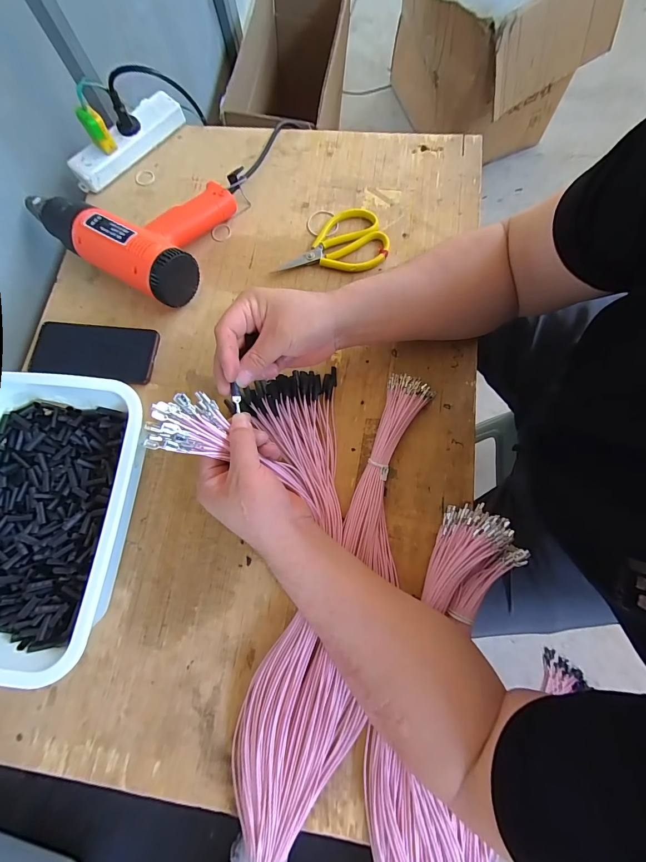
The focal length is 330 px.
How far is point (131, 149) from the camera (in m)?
0.497
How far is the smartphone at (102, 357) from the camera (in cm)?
44.7
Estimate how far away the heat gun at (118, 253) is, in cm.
46.0
